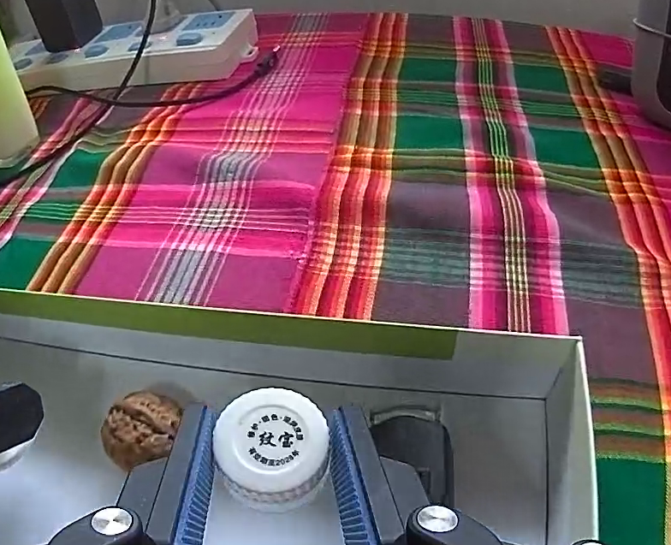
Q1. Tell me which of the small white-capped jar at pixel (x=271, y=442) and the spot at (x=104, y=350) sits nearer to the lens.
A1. The small white-capped jar at pixel (x=271, y=442) is nearer.

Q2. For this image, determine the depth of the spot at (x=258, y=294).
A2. The depth is 0.205 m.

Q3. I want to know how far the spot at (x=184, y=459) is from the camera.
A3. 0.093 m from the camera.

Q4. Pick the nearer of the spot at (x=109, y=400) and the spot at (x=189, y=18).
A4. Closer: the spot at (x=109, y=400)

